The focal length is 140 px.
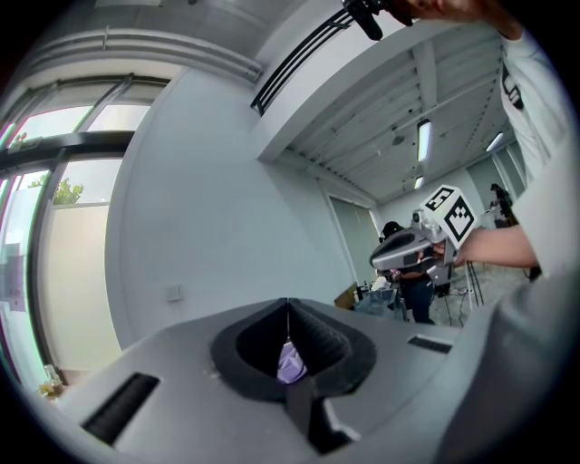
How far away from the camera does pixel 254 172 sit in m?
1.197

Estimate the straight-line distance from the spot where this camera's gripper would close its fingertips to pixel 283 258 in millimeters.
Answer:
1000

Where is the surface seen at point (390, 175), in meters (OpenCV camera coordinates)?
(2.561, -1.435, 2.868)

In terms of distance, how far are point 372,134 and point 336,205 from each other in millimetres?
1347

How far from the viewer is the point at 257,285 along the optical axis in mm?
877

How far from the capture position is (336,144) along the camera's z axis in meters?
1.661

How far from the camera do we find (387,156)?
210.6cm

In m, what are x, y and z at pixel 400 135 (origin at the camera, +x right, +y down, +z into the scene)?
(1.324, -1.153, 1.160)

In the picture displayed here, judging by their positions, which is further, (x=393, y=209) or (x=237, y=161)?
(x=393, y=209)

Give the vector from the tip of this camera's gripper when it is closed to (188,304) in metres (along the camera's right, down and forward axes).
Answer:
(-0.537, 0.331, 0.459)

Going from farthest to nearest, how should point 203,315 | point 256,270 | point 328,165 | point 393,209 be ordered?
point 393,209 > point 328,165 > point 256,270 > point 203,315

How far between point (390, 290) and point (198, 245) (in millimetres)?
2033

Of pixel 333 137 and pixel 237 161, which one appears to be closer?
pixel 237 161

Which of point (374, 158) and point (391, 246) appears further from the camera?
point (374, 158)

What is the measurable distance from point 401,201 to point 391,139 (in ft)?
9.405

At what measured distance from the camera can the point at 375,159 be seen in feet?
7.166

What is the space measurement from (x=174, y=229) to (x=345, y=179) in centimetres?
300.8

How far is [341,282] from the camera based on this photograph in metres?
1.550

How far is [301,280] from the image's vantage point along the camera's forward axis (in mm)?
1142

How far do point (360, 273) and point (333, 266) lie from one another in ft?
3.455

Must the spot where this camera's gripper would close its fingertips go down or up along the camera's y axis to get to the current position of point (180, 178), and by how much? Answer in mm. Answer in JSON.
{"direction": "up", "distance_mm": 405}

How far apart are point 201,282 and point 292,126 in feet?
4.403

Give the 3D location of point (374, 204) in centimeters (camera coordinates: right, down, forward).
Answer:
(285.9, -91.7, 409.8)

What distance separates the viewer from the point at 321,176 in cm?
203.5

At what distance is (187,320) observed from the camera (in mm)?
535

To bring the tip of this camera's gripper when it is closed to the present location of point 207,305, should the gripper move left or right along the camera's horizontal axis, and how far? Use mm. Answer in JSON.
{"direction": "left", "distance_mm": 454}

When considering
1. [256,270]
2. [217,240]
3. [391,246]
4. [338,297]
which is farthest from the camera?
[338,297]
